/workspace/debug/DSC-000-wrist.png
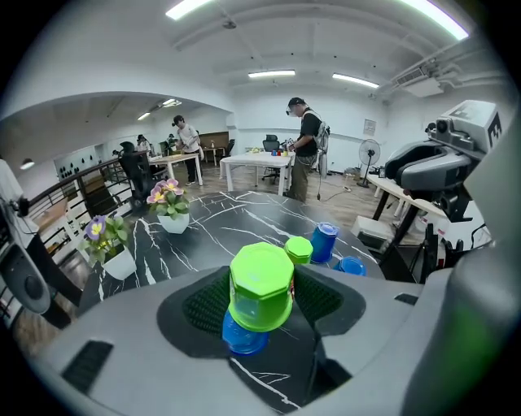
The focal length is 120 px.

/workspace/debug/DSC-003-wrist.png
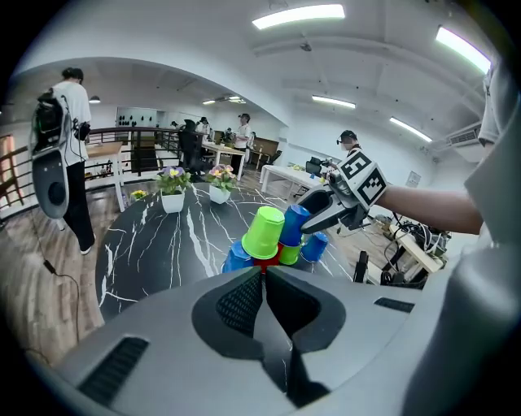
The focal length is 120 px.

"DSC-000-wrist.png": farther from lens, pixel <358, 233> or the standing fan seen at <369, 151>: The standing fan seen at <369, 151>.
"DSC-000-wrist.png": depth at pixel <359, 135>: 10.5 feet.
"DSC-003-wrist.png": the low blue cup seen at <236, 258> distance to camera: 0.7 feet.
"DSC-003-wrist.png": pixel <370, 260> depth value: 5.3 feet.
